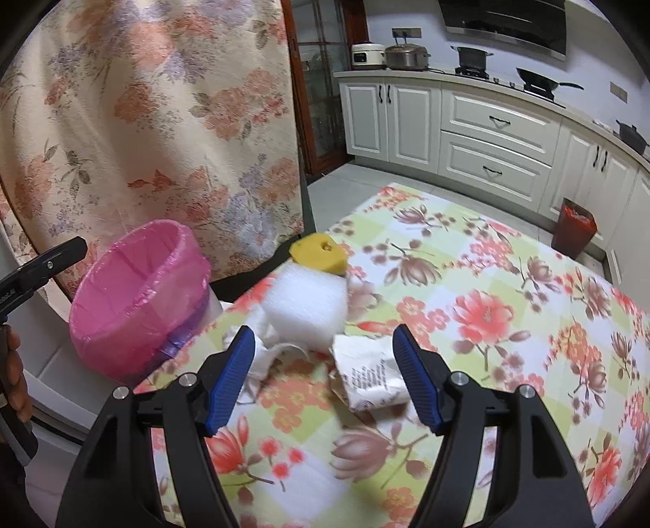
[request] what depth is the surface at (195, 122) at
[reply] 35.3 centimeters
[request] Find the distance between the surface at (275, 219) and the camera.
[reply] 61.5 centimeters
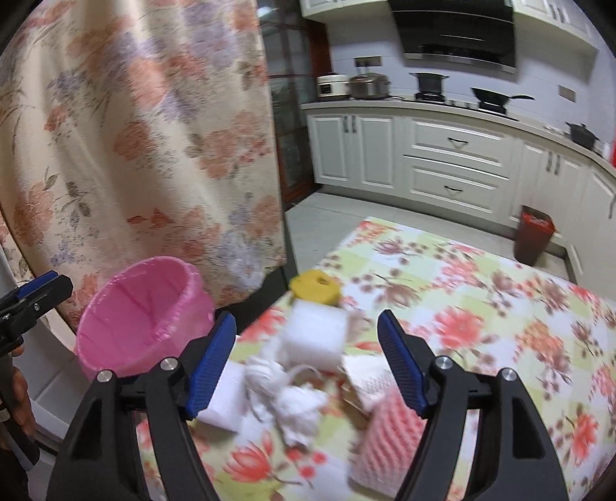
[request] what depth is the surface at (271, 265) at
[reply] 70.0 centimeters
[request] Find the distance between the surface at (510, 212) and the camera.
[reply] 114.3 centimeters
